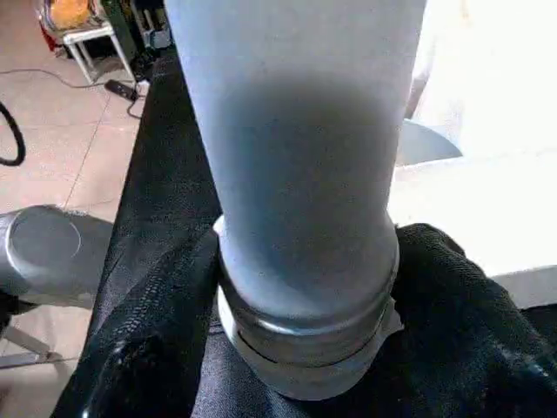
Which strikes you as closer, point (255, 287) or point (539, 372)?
point (539, 372)

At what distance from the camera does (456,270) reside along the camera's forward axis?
7.6cm

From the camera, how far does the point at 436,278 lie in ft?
0.253

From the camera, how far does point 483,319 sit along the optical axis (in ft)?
0.214

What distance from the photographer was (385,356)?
154 mm

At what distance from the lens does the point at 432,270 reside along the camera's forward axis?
0.079 m

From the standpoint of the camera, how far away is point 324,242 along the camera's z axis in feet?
0.232

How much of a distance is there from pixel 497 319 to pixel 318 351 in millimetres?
42

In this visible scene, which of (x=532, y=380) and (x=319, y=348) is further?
(x=319, y=348)

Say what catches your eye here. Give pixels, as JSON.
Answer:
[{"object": "cable", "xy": [20, 145]}]

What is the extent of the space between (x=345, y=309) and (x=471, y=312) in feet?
0.087

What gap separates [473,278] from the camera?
0.073 m

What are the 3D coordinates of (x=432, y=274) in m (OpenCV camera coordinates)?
(0.036, 0.013, 0.078)

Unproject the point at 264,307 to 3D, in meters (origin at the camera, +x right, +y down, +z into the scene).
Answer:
(-0.003, 0.022, 0.083)

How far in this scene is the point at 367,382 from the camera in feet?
0.487

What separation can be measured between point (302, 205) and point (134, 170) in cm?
21.4

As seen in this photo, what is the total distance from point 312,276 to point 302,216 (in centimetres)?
1.8
